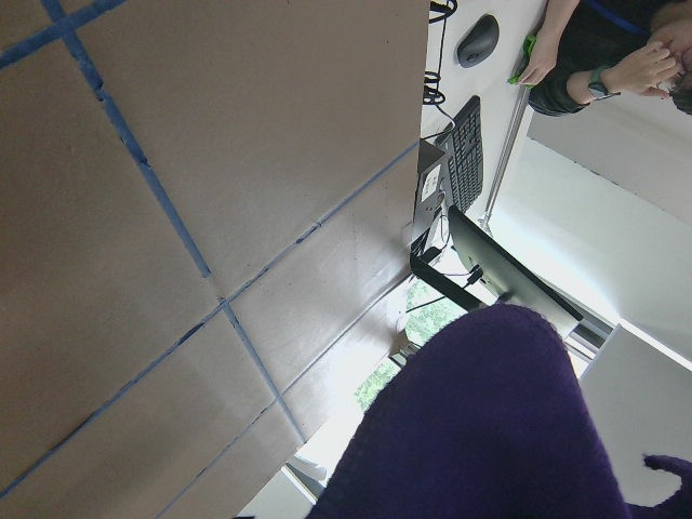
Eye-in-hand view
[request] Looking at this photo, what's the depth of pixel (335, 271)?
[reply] Looks like 862mm.
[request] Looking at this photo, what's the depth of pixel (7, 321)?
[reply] Looks like 428mm.
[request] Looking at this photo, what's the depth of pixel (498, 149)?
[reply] Looks like 1457mm.
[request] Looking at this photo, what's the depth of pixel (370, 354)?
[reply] Looks like 1317mm.
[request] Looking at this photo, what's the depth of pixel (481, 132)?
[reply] Looks like 1233mm.
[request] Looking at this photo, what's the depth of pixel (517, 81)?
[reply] Looks like 1204mm.
